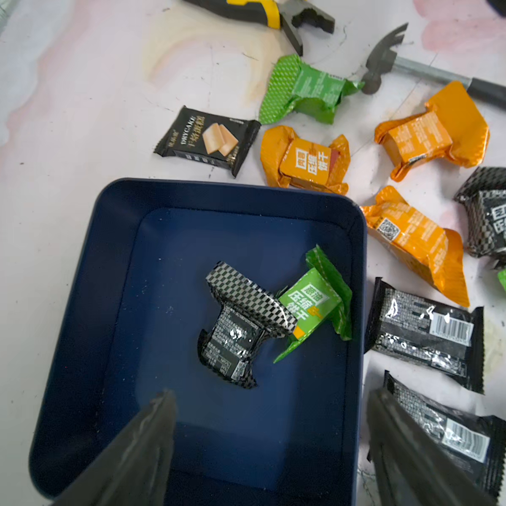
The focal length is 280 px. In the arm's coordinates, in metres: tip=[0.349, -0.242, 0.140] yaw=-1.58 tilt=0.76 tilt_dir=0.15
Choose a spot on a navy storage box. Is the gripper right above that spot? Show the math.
Navy storage box: pixel (267, 443)
Where the gripper would land: (297, 365)
Offset right in the image ≈ -0.024 m
Offset up in the image ≈ -0.049 m
Image right, in the arm's axes = (cos(yaw), sin(yaw)) = (cos(-1.58), sin(-1.58)) = (-0.009, -1.000)
Image up, in the arm's axes = (-sin(yaw), cos(yaw)) = (1.000, -0.009)
Move = offset right * image right + offset up * image up = -0.024 * (-0.009, -1.000) + (-0.049) * (1.000, -0.009) = (-0.049, 0.024) m
New position = tip + move = (0.349, -0.242) + (-0.049, 0.024) = (0.300, -0.218) m
Length of the move = sqrt((-0.049)^2 + 0.024^2) = 0.055 m
Lined up (within 0.02 m)? 0.055 >= 0.02, so no
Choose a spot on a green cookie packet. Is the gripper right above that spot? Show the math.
Green cookie packet: pixel (317, 297)
Where the gripper would land: (297, 365)
Offset right in the image ≈ 0.018 m
Offset up in the image ≈ 0.044 m
Image right, in the arm's axes = (cos(yaw), sin(yaw)) = (cos(-1.58), sin(-1.58)) = (-0.009, -1.000)
Image up, in the arm's axes = (-sin(yaw), cos(yaw)) = (1.000, -0.009)
Move = offset right * image right + offset up * image up = 0.018 * (-0.009, -1.000) + 0.044 * (1.000, -0.009) = (0.044, -0.018) m
New position = tip + move = (0.349, -0.242) + (0.044, -0.018) = (0.393, -0.260) m
Length of the move = sqrt(0.044^2 + (-0.018)^2) = 0.048 m
Lined up (within 0.02 m)? 0.048 >= 0.02, so no
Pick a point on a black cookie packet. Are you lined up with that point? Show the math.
Black cookie packet: pixel (205, 138)
Where the gripper would land: (297, 365)
Offset right in the image ≈ -0.074 m
Offset up in the image ≈ 0.177 m
Image right, in the arm's axes = (cos(yaw), sin(yaw)) = (cos(-1.58), sin(-1.58)) = (-0.009, -1.000)
Image up, in the arm's axes = (-sin(yaw), cos(yaw)) = (1.000, -0.009)
Move = offset right * image right + offset up * image up = -0.074 * (-0.009, -1.000) + 0.177 * (1.000, -0.009) = (0.178, 0.072) m
New position = tip + move = (0.349, -0.242) + (0.178, 0.072) = (0.527, -0.170) m
Length of the move = sqrt(0.178^2 + 0.072^2) = 0.192 m
Lined up (within 0.02 m)? 0.192 >= 0.02, so no
